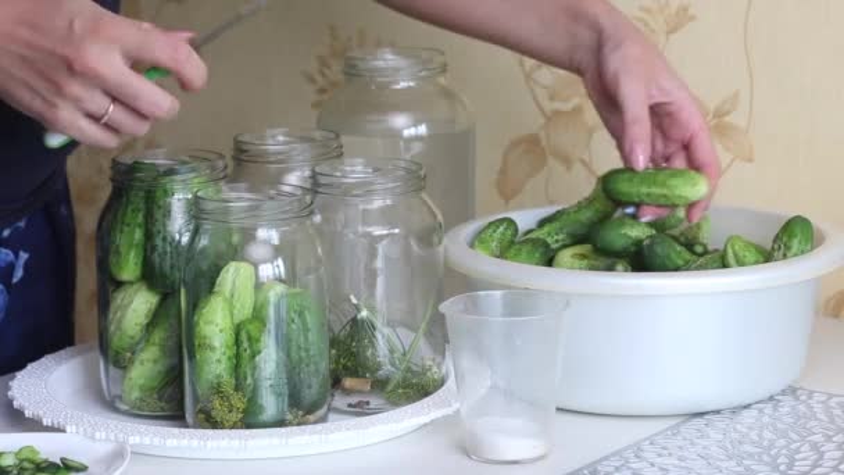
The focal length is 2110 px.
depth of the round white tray 1.47 metres.
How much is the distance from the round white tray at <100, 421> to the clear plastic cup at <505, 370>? 0.29 metres.
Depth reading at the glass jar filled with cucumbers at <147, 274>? 1.52 metres.
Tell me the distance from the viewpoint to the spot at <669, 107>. 1.68 metres.
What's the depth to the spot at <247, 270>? 1.45 metres.
